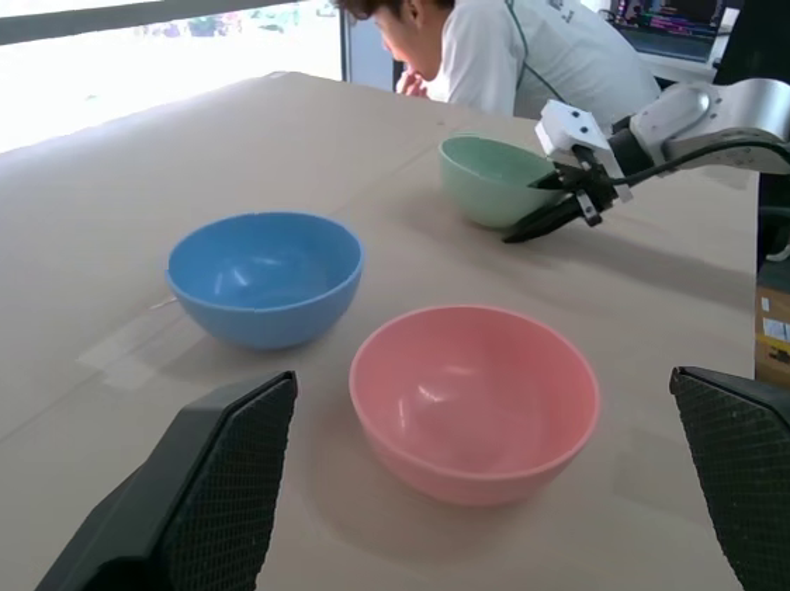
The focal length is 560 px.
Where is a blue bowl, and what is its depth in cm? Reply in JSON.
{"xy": [263, 280], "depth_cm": 42.1}
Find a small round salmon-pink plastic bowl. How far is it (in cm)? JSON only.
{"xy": [477, 403], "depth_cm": 34.4}
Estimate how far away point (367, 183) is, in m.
0.598
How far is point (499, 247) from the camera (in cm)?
50.1
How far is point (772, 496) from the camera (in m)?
0.074
